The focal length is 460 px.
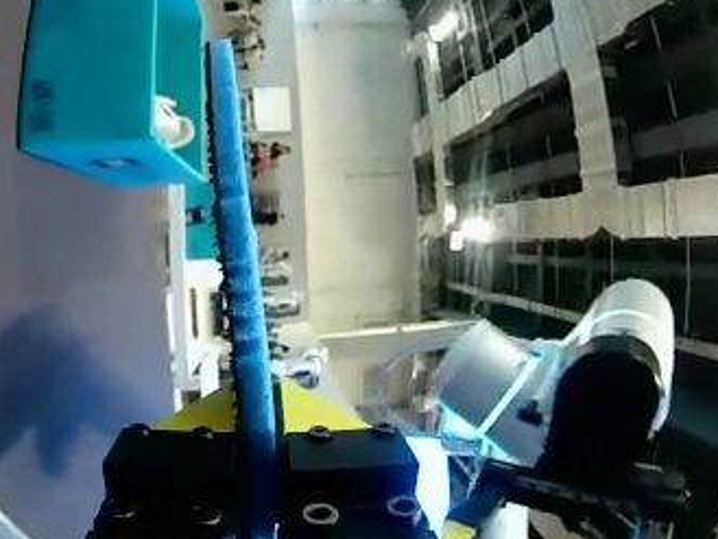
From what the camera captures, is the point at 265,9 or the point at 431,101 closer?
the point at 265,9

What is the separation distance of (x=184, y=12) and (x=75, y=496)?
73.4cm

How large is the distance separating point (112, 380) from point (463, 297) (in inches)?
308.82

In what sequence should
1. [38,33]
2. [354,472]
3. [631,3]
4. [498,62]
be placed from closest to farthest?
[354,472] → [38,33] → [631,3] → [498,62]

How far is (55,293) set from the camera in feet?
1.400

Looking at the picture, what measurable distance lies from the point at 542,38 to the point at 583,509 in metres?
6.709

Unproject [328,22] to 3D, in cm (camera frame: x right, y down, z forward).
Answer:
(-44.3, -462.8, 782.6)

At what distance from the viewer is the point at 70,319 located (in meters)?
0.468

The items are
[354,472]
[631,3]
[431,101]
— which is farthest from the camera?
[431,101]

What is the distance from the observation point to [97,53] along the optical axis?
0.338 metres

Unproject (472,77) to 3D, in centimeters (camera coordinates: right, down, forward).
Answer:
(208.9, -323.6, 739.4)

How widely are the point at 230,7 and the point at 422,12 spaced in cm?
382.4

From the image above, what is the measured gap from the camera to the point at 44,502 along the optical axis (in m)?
0.346

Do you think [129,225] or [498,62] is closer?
[129,225]

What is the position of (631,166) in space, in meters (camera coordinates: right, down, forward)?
(3.286, -1.050, 4.680)

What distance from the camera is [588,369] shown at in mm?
234

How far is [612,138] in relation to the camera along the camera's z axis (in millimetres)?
4767

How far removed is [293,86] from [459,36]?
3.289 m

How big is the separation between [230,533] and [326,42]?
8862 millimetres

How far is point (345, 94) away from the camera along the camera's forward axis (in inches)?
314.02

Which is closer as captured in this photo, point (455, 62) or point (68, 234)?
point (68, 234)

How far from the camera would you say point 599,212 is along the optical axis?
5.113 metres

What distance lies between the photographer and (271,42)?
7.186 m
